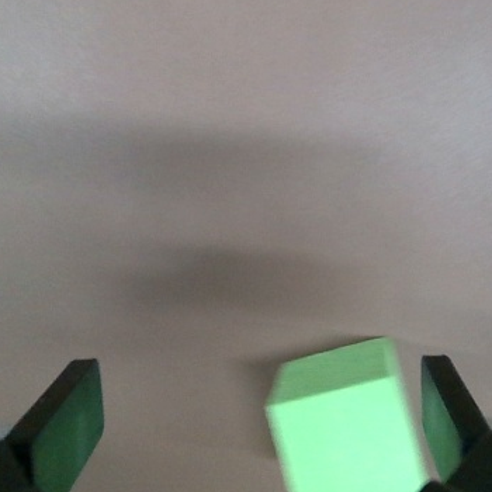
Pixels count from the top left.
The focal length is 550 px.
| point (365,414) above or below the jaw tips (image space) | Below. |
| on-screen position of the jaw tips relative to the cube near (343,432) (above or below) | Above. |
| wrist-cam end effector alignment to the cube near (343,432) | 3 centimeters to the right and 7 centimeters down. |
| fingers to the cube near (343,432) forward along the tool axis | 7 centimeters. |
